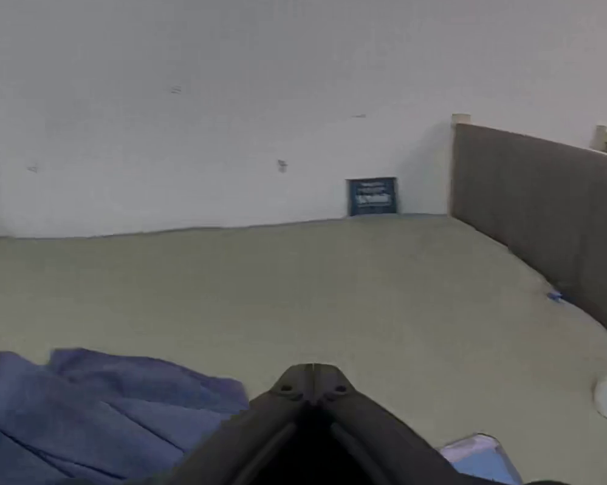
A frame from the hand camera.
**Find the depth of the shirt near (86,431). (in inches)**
About 14.9 in

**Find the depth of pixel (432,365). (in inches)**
About 19.0 in

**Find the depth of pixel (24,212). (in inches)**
About 44.3 in

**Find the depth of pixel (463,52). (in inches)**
About 39.8 in

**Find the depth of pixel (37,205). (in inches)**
About 44.1 in

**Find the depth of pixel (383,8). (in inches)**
About 37.3 in

